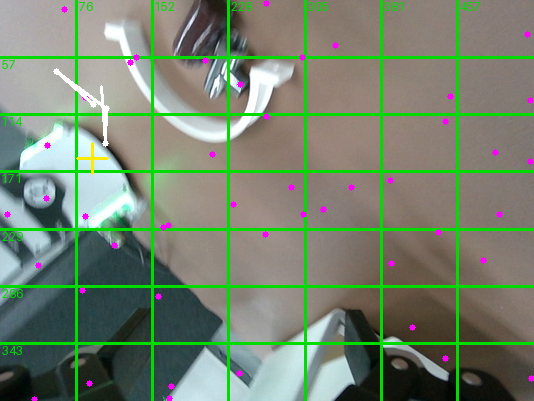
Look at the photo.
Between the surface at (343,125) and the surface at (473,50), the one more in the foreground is the surface at (473,50).
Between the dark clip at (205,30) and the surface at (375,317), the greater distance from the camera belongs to the surface at (375,317).
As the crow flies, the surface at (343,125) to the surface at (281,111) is 5.9 centimetres.
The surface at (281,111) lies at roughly 28.8 centimetres from the camera.
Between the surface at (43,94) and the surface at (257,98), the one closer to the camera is the surface at (257,98).
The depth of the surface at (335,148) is 28.3 centimetres.
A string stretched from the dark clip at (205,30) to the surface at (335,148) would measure 14.0 centimetres.
